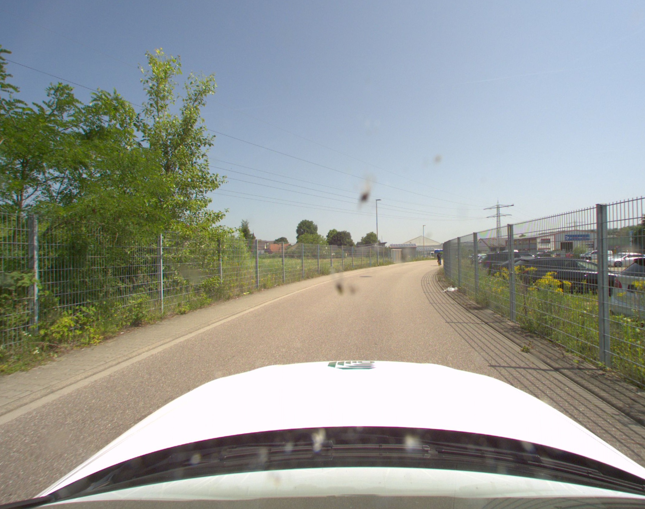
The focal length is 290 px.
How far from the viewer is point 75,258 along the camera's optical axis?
212 inches

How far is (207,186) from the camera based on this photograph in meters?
9.61

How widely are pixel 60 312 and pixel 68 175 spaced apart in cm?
229

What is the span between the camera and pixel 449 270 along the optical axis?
13.2m

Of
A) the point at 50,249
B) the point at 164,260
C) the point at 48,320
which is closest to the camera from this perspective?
the point at 48,320

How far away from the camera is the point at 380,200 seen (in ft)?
106

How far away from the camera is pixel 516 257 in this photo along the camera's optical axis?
18.4 feet

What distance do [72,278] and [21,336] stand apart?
107cm

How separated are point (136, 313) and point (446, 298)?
8488 millimetres

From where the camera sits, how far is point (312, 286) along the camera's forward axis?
1363 cm

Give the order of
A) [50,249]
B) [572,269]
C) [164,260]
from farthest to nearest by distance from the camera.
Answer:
[164,260] → [50,249] → [572,269]

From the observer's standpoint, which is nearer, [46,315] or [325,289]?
[46,315]

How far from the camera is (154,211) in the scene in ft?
22.7

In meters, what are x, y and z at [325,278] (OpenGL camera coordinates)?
(0.29, -1.42, -17.18)

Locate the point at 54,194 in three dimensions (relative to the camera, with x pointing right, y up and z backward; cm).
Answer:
(-456, 103, -536)

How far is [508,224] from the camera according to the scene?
5802mm

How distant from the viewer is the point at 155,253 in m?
8.84

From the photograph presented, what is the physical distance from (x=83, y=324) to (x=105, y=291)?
120 cm

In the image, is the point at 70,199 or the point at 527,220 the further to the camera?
the point at 70,199

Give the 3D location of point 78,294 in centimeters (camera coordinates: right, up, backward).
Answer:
(-476, -77, -612)

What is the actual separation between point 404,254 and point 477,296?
38.8 metres

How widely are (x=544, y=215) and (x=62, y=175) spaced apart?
8.50m

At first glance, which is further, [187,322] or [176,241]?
[176,241]
